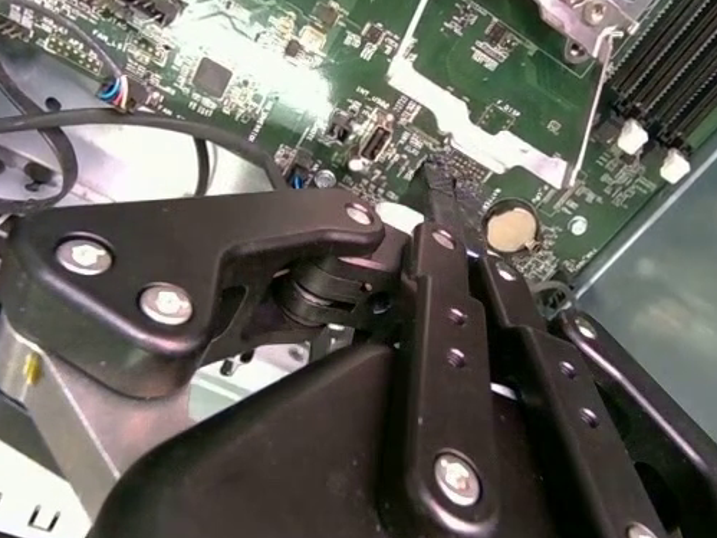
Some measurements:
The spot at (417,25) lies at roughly 182 mm from the camera.
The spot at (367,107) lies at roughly 199 mm from the camera.
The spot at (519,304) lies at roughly 116 mm from the camera.
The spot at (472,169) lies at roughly 210 mm from the camera.
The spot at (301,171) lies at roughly 212 mm from the camera.
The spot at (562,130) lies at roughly 200 mm from the camera.
